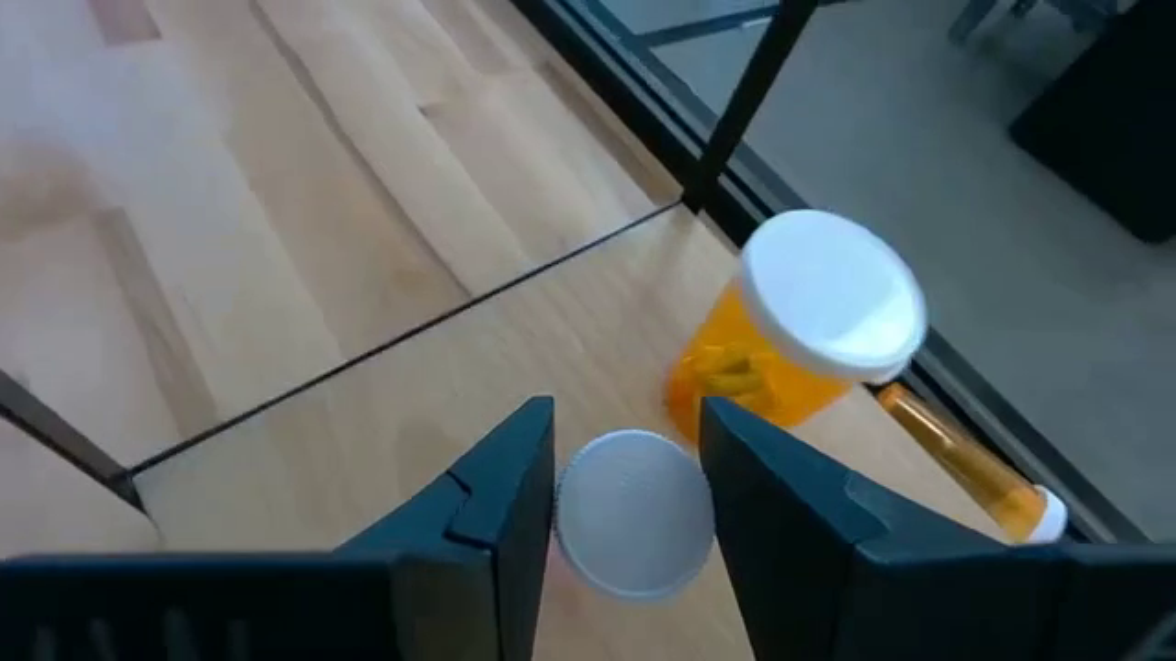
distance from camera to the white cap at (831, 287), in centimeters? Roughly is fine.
14 cm.
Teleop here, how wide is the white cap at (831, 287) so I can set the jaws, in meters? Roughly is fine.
0.05 m.
